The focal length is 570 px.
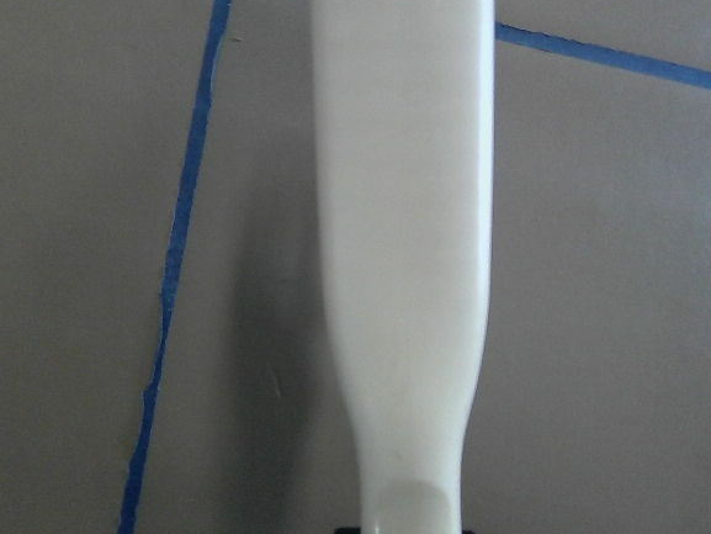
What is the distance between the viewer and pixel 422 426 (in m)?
0.160

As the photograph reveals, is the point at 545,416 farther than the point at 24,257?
Yes

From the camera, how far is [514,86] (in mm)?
341

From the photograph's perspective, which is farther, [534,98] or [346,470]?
[346,470]

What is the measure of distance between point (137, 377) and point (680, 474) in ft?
1.194

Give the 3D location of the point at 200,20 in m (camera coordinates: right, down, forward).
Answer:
(-0.090, -0.143, 0.327)

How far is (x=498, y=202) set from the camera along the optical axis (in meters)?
0.352

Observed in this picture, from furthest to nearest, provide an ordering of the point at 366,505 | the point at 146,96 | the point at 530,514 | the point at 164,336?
the point at 530,514, the point at 164,336, the point at 146,96, the point at 366,505

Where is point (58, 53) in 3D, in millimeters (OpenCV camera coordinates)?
(-171, -123, 326)

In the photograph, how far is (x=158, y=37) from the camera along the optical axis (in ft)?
1.075

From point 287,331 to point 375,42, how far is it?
234mm

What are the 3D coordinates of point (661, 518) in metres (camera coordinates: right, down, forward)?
(0.208, 0.171, 0.390)

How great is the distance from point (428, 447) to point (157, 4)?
293 millimetres

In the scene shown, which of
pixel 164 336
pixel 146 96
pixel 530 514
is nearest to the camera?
pixel 146 96

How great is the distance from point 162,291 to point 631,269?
0.295 m

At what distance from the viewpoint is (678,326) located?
1.214 feet

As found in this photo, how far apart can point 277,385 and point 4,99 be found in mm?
235

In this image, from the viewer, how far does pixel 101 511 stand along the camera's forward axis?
0.370m

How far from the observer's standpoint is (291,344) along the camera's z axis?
360mm

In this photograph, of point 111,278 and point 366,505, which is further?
point 111,278

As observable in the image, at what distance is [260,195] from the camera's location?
1.130 feet

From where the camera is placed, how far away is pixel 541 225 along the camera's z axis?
1.166ft

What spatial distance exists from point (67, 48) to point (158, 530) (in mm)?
304
